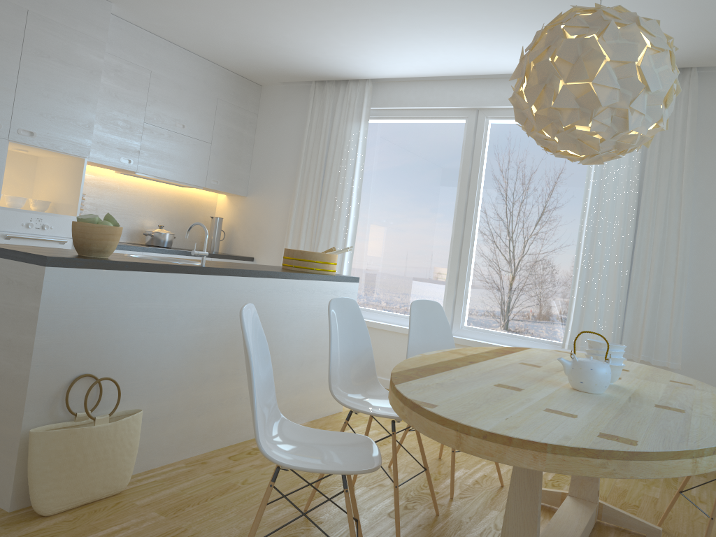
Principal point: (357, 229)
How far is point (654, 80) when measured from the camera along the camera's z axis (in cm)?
225

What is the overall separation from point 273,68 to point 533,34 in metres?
2.49

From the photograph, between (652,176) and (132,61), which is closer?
(652,176)

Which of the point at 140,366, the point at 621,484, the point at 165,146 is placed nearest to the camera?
the point at 140,366

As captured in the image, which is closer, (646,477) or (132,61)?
(646,477)

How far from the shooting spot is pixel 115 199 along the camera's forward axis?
540 cm

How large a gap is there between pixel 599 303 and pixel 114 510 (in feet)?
11.2

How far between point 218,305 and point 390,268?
2.58 m

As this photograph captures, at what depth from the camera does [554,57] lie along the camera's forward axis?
2.31m

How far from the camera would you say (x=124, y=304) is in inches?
104

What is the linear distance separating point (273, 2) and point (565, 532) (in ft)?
11.4

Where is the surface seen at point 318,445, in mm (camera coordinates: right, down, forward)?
(-133, 726, 2078)

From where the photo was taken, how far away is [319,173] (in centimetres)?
581

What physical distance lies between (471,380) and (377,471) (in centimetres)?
137

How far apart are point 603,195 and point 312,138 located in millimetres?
2702

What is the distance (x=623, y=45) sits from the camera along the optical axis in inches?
87.8

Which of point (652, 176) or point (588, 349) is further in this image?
point (652, 176)

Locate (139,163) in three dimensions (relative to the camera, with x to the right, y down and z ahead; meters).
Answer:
(-1.80, -0.54, 5.11)

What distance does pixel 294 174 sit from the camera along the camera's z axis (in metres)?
6.04

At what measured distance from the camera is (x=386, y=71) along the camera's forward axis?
17.5 ft

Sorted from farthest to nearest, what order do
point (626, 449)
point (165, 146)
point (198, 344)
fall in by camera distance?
point (165, 146) → point (198, 344) → point (626, 449)

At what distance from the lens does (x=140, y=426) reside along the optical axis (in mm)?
2639

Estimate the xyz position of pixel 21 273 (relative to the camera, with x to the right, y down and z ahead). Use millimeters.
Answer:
(-1297, 171, 2384)
